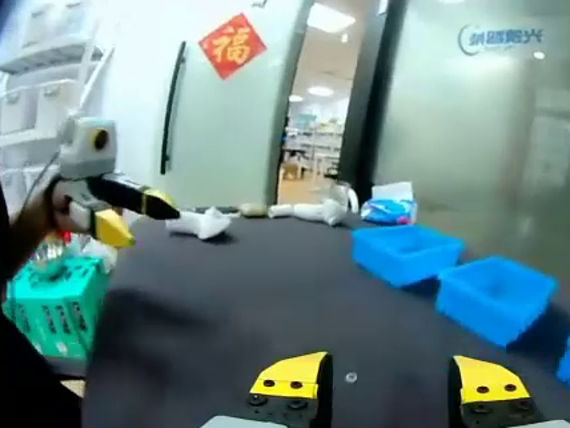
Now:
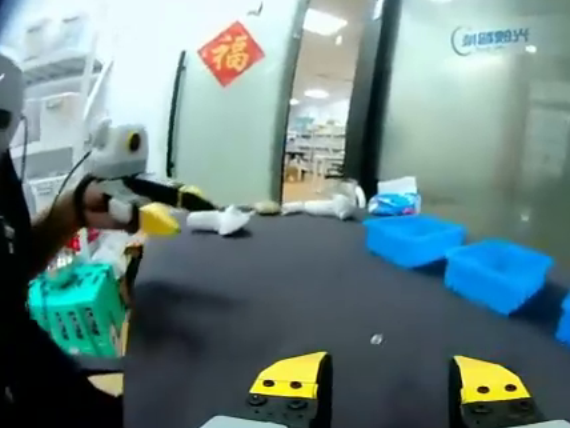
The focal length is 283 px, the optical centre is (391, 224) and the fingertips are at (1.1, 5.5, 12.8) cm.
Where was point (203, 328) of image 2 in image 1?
[176, 341]
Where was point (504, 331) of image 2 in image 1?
[501, 358]
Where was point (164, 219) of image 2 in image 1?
[119, 228]
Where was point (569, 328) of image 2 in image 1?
out of view
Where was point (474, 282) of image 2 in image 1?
[468, 308]
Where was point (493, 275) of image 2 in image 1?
[489, 302]
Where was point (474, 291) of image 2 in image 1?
[468, 319]
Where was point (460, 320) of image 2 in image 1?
[454, 344]
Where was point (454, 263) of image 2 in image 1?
[447, 285]
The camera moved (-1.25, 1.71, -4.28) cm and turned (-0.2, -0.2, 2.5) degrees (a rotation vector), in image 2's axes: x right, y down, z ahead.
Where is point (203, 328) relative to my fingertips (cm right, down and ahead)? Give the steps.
Match in image 1: (176, 341)
Lens distortion: too large to triangulate
Depth ≈ 21.8 cm
Right of the camera ≈ -18.5 cm
Down from the camera ≈ 10.2 cm
From the fingertips = (right, down, depth) − fingertips = (-18.5, 10.2, 21.8) − (1.1, 5.5, 12.8) = (-19.6, 4.7, 9.0) cm
Between the fingers? no
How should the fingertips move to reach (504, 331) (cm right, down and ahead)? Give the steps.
Match in image 1: (501, 358)
Lens distortion: too large to triangulate
Depth ≈ 29.1 cm
Right of the camera ≈ 12.9 cm
Down from the camera ≈ 12.3 cm
From the fingertips = (right, down, depth) − fingertips = (12.9, 12.3, 29.1) − (1.1, 5.5, 12.8) = (11.8, 6.8, 16.3) cm
Between the fingers? no
